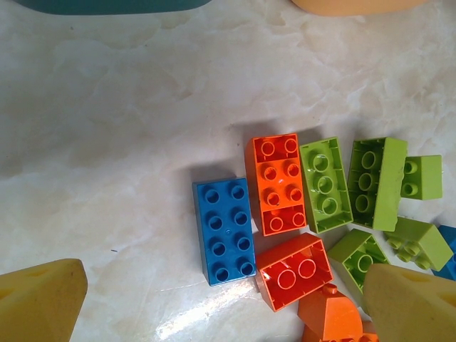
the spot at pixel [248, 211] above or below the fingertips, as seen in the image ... Above
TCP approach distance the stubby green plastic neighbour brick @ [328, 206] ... 0.105 m
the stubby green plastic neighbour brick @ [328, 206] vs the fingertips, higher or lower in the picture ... Higher
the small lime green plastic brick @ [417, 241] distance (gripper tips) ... 0.175 m
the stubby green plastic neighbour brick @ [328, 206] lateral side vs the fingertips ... Right
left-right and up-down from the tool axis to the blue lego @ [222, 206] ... Left: 0.002 m, down: 0.022 m
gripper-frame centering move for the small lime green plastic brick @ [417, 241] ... Right: 0.138 m, down: 0.060 m
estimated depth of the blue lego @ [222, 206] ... 0.172 m
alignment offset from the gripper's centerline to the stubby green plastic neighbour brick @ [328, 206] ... Right: 0.076 m, down: 0.040 m
